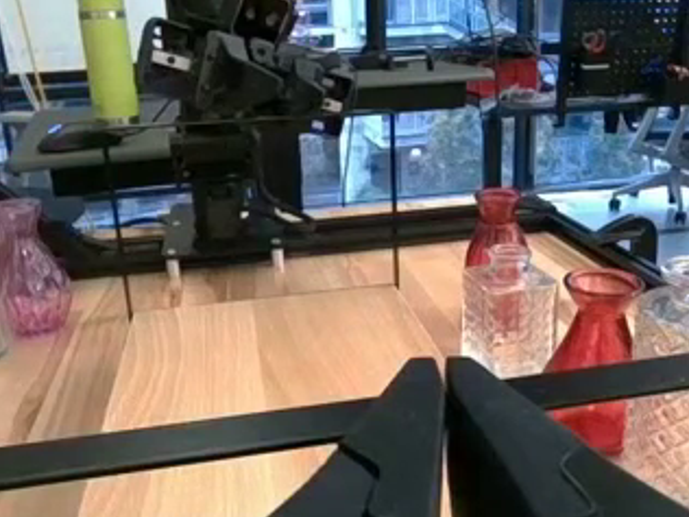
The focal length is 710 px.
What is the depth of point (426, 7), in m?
3.642
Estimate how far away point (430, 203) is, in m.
0.918
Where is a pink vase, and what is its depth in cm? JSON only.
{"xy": [35, 282], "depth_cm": 58.8}
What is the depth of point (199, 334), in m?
0.475
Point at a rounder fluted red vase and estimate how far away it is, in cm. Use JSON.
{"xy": [500, 232], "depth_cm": 54.9}
